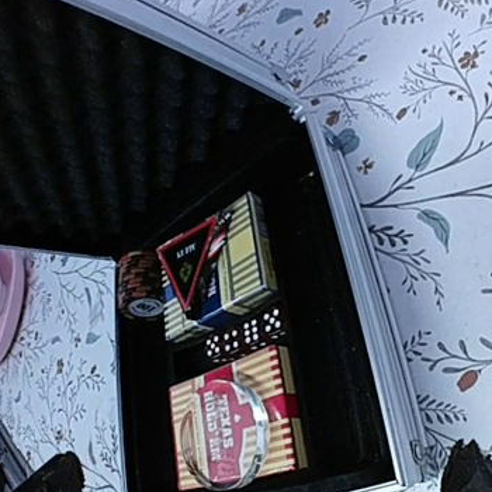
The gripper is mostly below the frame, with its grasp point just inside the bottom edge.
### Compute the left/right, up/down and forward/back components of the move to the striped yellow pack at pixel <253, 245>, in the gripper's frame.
Left by 0.3 cm, down by 3.2 cm and forward by 18.0 cm.

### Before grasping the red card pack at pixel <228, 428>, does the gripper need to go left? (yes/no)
Yes.

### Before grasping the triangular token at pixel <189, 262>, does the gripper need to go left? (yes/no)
Yes.

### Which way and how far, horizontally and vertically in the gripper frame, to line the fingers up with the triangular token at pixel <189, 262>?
Left by 4.4 cm and down by 5.5 cm.

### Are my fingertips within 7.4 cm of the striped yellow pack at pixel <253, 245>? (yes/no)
No.

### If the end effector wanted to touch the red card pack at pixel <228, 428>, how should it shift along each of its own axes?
Left by 1.7 cm, down by 10.6 cm and forward by 11.1 cm.

